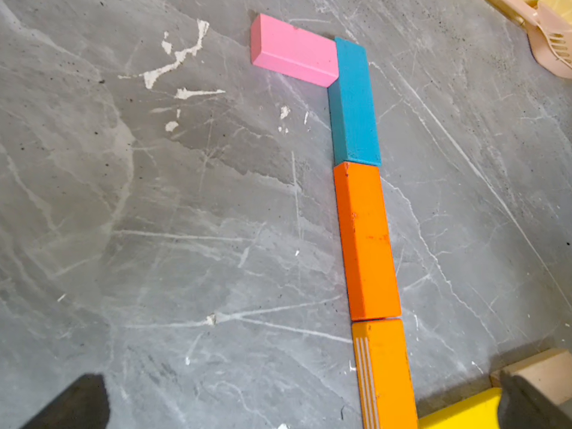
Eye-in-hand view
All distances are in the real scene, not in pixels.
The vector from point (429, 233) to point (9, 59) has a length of two hundred seventy millimetres.
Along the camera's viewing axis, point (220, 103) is two hundred thirty millimetres out.
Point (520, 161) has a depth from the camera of three hundred ninety-two millimetres.
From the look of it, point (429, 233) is two hundred ninety-five millimetres from the camera.
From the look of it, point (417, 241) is two hundred eighty-seven millimetres from the camera.
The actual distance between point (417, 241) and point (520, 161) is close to one hundred eighty-eight millimetres.
